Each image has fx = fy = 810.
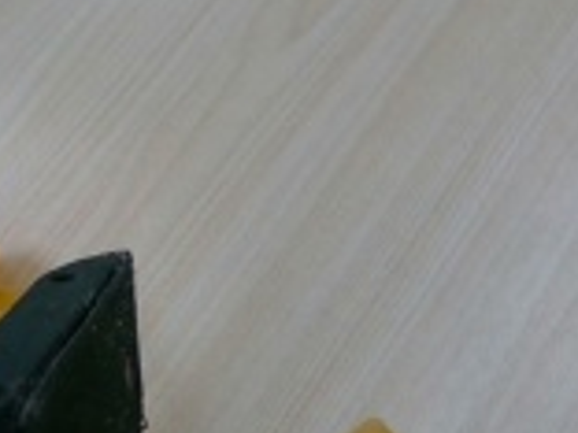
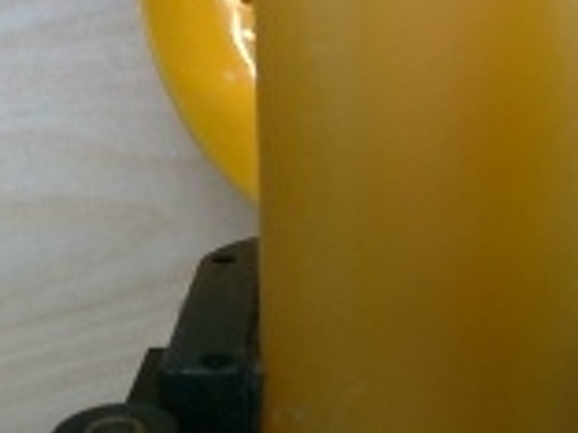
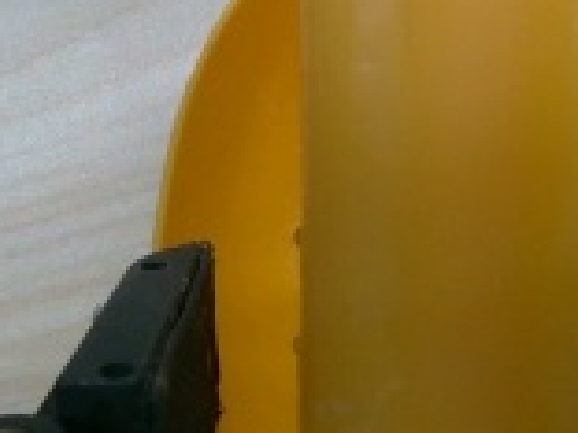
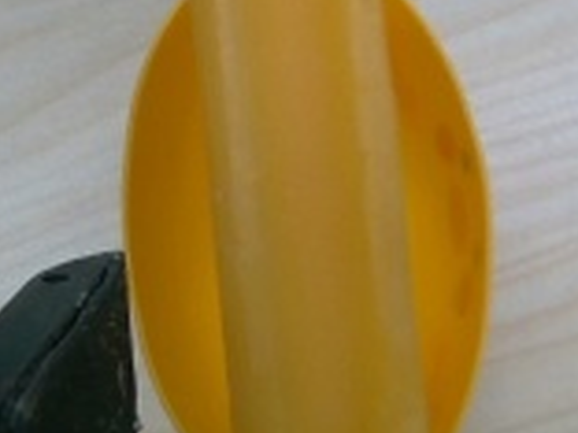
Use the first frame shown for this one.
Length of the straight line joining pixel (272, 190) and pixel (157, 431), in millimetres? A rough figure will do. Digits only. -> 91
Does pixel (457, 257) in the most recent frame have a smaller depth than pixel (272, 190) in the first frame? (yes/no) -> yes
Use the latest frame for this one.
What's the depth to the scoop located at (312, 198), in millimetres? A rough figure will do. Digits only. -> 133
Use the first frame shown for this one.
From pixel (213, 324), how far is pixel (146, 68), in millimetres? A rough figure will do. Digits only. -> 142
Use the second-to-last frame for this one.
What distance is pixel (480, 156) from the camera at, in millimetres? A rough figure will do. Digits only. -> 67
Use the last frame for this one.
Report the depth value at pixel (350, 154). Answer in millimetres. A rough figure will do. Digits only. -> 133
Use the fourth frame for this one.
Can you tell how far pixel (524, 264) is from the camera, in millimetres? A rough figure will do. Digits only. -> 222
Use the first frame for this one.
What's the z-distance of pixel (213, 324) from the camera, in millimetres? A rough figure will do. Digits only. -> 249
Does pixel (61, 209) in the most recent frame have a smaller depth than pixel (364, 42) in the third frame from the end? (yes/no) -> no
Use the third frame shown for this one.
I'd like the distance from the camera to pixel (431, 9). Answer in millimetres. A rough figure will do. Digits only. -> 65
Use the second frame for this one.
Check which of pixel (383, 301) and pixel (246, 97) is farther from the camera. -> pixel (246, 97)
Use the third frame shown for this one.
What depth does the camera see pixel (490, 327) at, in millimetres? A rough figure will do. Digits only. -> 69
